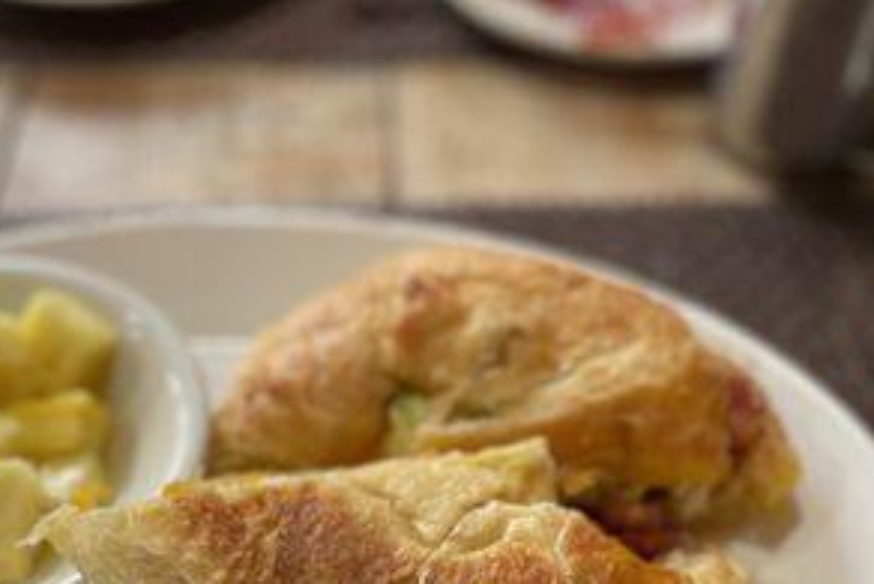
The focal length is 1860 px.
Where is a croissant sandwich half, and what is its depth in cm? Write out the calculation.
Location: (513, 387)
Endpoints: (249, 351), (782, 435)
Span in the image = sqrt((782 - 249)^2 + (435 - 351)^2) = 540 px
Physical span: about 12.9 cm
Distance = focal length * physical span / span in the image = 1860 * 12.9 / 540 = 44.4 cm
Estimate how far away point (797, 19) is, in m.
0.576
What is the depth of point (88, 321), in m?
0.464
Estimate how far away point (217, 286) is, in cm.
52.0
